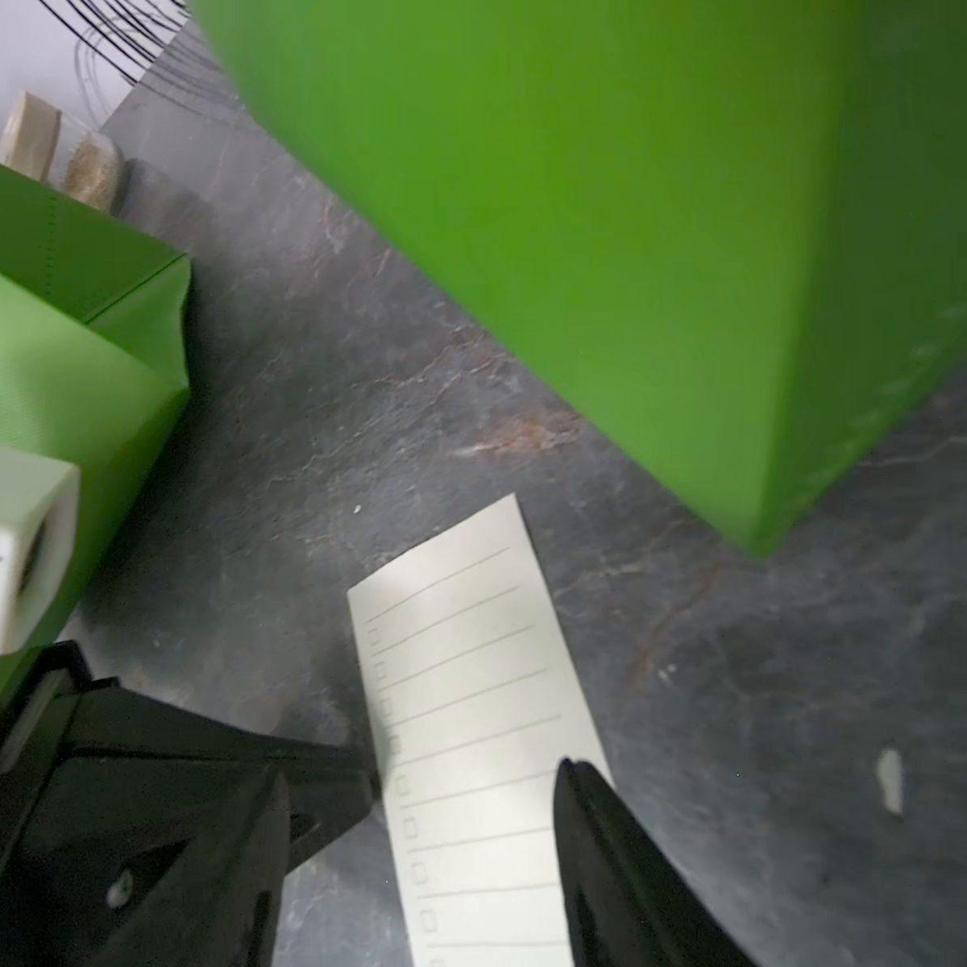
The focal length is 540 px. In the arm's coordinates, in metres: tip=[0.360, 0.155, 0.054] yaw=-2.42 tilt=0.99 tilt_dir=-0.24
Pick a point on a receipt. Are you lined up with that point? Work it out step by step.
Receipt: pixel (463, 711)
Where the gripper would land if lowered straight down: (546, 756)
Offset right in the picture ≈ -0.024 m
Offset up in the picture ≈ 0.008 m
Picture right, in the arm's axes = (cos(yaw), sin(yaw)) = (cos(-2.42), sin(-2.42)) = (-0.751, -0.661)
Picture up, in the arm's axes = (-sin(yaw), cos(yaw)) = (0.661, -0.751)
Move = offset right × picture right + offset up × picture up = -0.024 × (-0.751, -0.661) + 0.008 × (0.661, -0.751) = (0.023, 0.010) m
New position = tip + move = (0.360, 0.155) + (0.023, 0.010) = (0.383, 0.165) m
Length of the move = √(0.023² + 0.010²) = 0.025 m
Lined up (within 0.02 m)? 0.025 ≥ 0.02, so no
